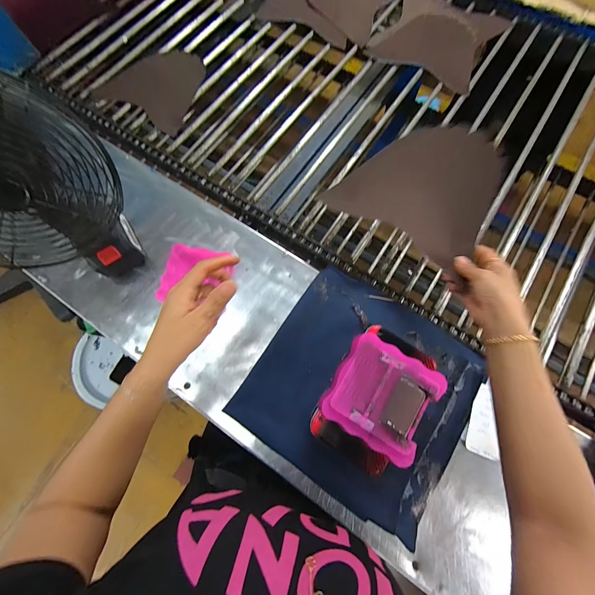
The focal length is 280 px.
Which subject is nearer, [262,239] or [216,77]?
[262,239]

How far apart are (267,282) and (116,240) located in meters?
0.247

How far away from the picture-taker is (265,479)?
412 millimetres

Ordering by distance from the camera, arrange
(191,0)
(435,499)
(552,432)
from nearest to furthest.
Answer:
(552,432) < (435,499) < (191,0)

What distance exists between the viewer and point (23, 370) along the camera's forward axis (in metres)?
1.260

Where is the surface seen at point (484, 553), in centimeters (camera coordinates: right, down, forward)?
(25.0, 34.2, 37.0)

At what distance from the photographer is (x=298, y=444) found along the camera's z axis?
40.8 centimetres

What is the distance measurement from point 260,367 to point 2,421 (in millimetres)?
1487

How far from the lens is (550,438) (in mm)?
281

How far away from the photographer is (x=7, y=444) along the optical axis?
1.216 meters

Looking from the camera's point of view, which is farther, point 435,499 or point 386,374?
point 435,499

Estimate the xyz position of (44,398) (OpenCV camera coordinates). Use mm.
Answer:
(-1143, 457, 1251)

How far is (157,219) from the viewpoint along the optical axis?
0.524m

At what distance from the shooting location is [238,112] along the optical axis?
63.6cm

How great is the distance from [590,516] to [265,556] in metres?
0.288

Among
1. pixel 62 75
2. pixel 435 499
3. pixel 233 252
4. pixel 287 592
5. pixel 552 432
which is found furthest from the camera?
pixel 62 75

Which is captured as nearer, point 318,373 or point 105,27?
point 318,373

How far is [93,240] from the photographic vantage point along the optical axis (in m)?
0.421

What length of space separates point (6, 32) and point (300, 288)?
0.836 m

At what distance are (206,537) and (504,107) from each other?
89.9 cm

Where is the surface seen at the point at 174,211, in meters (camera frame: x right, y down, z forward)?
(-0.234, -0.164, 0.526)

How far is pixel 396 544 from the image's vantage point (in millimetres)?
374

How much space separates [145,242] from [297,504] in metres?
0.498
